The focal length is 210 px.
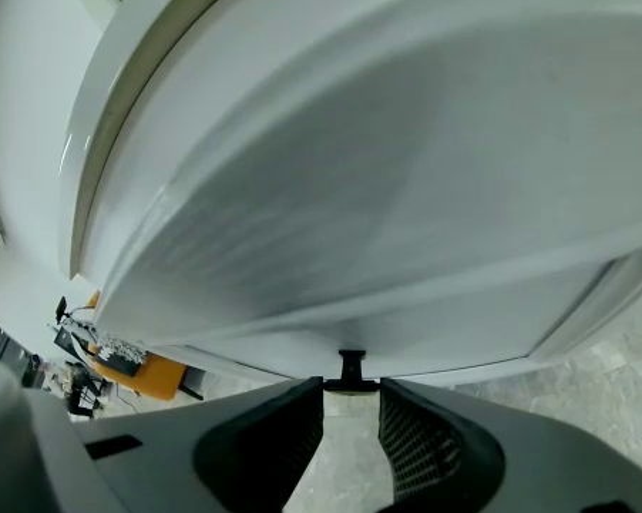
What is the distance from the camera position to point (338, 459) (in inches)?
17.90

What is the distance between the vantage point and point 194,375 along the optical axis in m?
1.072

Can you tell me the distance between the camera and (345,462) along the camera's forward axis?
439mm

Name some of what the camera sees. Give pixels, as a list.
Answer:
- black knob (350,366)

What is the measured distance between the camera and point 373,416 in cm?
49.9

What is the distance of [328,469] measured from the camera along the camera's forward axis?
1.465 feet

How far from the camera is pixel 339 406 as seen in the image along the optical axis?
22.43 inches
